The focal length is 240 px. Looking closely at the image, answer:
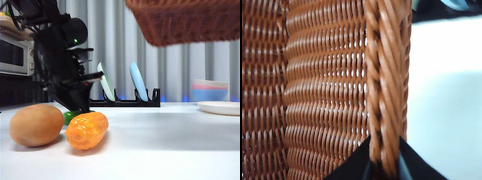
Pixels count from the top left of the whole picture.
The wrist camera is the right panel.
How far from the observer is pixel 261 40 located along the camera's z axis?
24.6 centimetres

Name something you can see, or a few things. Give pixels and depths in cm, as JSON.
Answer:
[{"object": "brown wicker basket", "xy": [317, 85], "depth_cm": 21.6}]

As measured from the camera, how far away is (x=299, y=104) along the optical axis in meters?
0.23

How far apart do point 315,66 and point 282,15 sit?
0.251 ft

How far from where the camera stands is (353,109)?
0.19 m

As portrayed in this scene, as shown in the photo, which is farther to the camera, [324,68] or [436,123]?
[436,123]

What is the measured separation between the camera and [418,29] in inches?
23.25

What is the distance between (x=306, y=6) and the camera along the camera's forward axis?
0.23 metres

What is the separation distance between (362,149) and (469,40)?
0.46 metres

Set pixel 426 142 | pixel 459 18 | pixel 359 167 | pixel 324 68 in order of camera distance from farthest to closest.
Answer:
pixel 459 18, pixel 426 142, pixel 324 68, pixel 359 167

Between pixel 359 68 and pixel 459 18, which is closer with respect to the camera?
pixel 359 68

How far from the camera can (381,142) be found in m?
0.10

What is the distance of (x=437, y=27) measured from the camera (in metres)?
0.56

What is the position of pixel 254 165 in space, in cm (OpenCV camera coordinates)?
(-9.9, 7.1, 23.2)

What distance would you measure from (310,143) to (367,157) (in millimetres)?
129

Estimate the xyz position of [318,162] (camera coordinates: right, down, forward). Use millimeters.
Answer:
(-38, 63, 212)

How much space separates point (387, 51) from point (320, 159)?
5.53 inches

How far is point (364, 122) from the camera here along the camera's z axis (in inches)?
7.12
